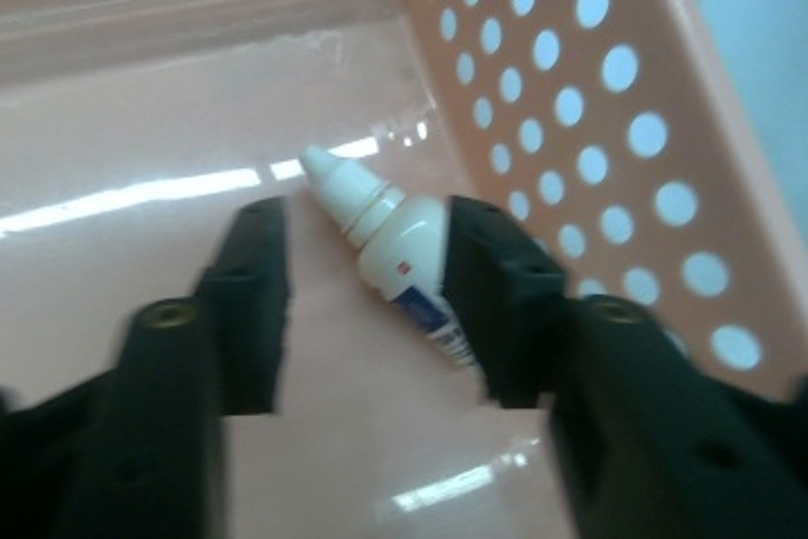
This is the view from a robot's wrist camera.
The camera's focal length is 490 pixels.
object length the white lid at (349, 187) (cm): 3.3
the white lid at (349, 187) physical width (cm): 1.6
